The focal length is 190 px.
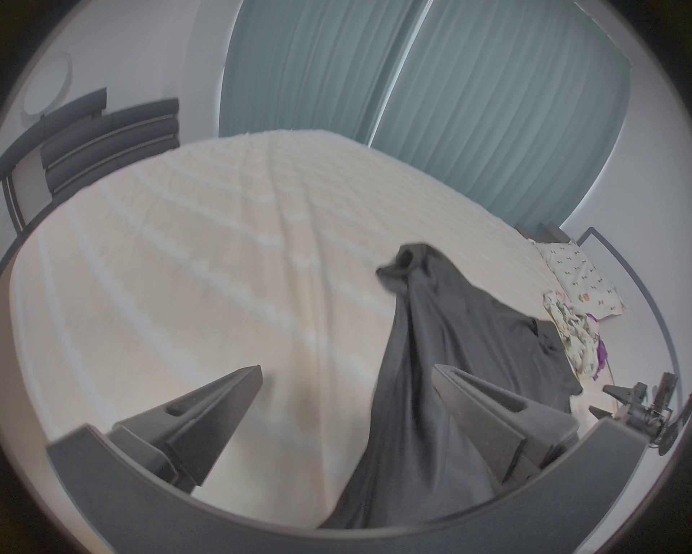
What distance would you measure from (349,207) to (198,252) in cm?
25.6

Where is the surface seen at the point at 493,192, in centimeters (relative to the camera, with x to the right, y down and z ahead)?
(115.4, -65.8, 114.5)

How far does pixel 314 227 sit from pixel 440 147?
55.57 inches

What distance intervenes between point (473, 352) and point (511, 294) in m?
0.275

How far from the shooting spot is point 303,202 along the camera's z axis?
11.41 inches

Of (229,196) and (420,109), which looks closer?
(229,196)

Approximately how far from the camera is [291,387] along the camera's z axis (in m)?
0.123

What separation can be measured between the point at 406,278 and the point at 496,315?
7.29 inches

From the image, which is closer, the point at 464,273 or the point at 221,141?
the point at 464,273

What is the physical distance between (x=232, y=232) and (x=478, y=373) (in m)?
0.333

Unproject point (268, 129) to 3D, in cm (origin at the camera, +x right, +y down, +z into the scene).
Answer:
(-68.3, -131.6, 132.9)

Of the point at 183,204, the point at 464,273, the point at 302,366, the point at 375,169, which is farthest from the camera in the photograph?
the point at 375,169

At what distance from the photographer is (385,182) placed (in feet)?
1.746

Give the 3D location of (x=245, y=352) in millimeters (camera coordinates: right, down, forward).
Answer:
(-77, 58, 129)

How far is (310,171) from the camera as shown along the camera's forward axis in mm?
409

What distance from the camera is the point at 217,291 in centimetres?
15.2

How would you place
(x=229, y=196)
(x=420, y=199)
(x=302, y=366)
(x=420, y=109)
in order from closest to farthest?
(x=302, y=366), (x=229, y=196), (x=420, y=199), (x=420, y=109)

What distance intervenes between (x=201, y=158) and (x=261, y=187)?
0.720ft

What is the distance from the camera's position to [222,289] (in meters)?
0.155

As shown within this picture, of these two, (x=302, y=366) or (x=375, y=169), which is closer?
(x=302, y=366)

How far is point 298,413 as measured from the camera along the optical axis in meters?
0.112

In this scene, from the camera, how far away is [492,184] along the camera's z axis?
111.1 cm

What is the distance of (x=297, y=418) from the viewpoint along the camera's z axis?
0.360 ft
